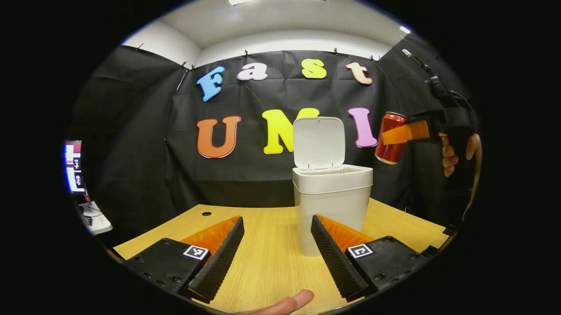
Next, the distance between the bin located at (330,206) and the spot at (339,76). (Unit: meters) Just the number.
0.998
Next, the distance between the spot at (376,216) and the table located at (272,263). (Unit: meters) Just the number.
0.487
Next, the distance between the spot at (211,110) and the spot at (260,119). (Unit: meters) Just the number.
0.342
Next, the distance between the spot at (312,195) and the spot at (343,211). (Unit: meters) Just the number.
0.090
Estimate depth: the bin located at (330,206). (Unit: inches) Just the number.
10.7
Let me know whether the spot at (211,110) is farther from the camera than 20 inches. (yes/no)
yes
